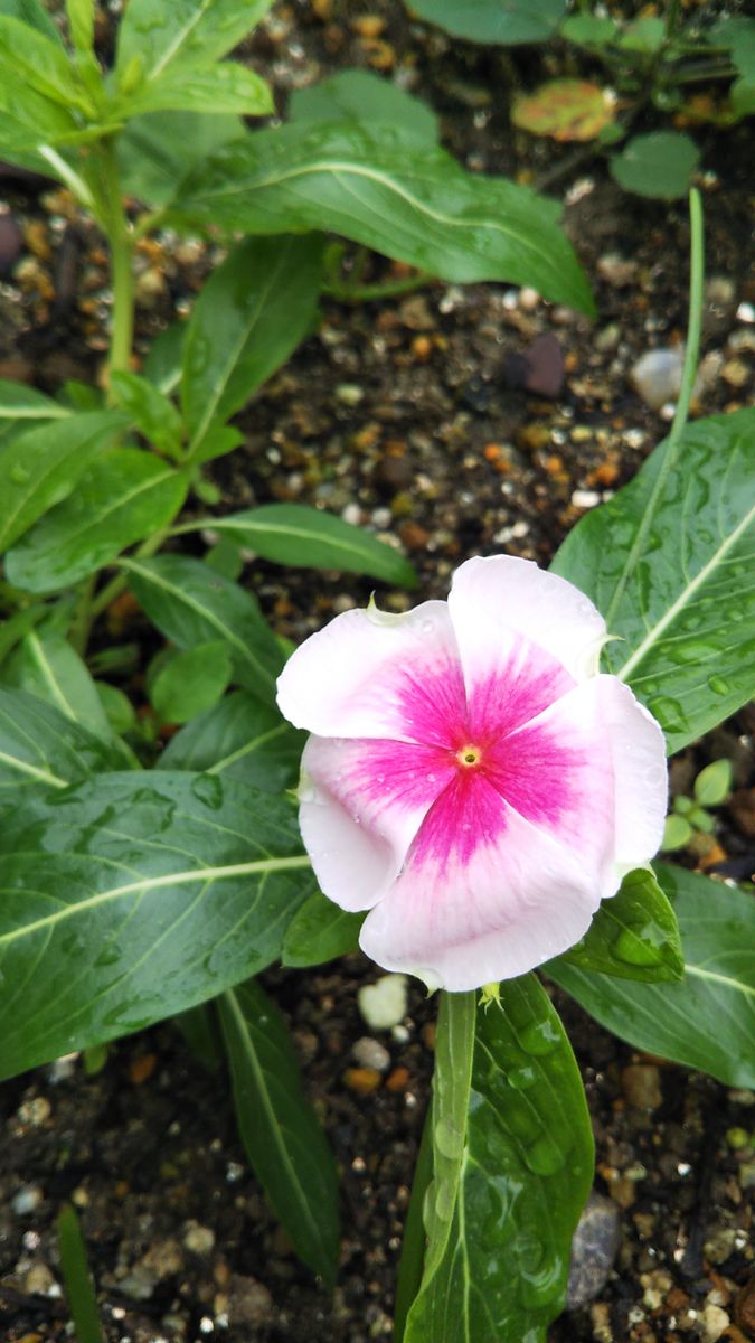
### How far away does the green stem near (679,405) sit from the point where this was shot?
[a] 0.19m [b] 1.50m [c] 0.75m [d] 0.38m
[a]

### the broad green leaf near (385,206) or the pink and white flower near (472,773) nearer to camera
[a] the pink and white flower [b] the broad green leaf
[a]

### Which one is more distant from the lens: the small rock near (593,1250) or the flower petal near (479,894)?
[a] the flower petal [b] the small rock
[b]

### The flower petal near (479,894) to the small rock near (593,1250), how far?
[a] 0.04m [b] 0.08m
[b]

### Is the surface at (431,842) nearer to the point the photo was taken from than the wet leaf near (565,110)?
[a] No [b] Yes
[b]

